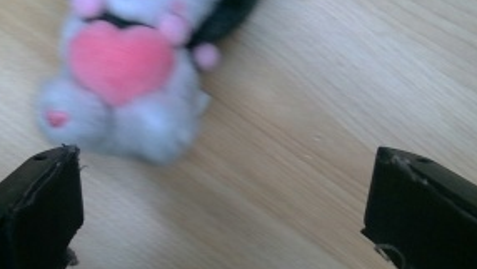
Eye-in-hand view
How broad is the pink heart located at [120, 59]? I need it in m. ~0.029m.
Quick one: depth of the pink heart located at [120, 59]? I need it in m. ~0.108m.
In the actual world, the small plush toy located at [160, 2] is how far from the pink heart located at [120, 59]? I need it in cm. ~2.1cm.
